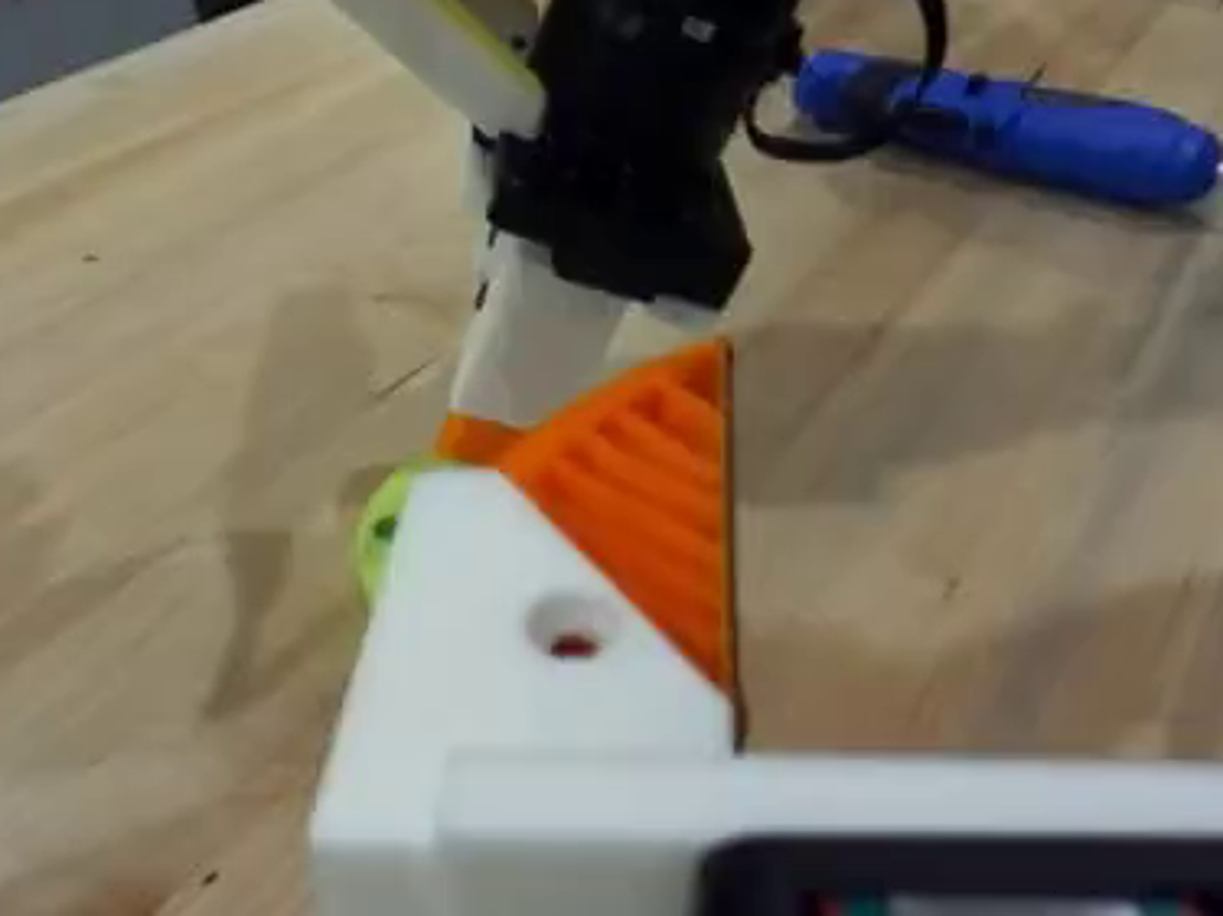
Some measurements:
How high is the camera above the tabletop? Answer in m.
0.290 m
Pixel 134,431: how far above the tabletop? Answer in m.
0.000 m
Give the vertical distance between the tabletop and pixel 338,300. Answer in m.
0.000 m
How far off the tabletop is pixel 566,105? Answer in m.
0.162 m
